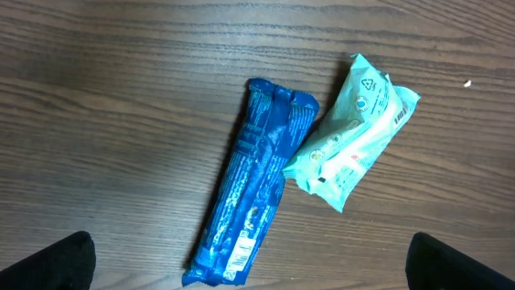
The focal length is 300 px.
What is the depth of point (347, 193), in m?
0.270
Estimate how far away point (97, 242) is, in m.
0.258
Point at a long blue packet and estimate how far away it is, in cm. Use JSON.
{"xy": [283, 108], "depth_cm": 23.6}
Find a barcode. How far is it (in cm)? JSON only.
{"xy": [406, 108], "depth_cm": 25.2}
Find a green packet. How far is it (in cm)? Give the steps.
Location: (374, 107)
Edges: (315, 193), (389, 77)
Apparent size = sqrt((389 - 315)^2 + (193 - 77)^2) = 138 px
Real size ≈ 11.4 cm
Depth = focal length * real size / apparent size = 300 * 11.4 / 138 = 24.8 cm
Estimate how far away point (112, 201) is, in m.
0.251
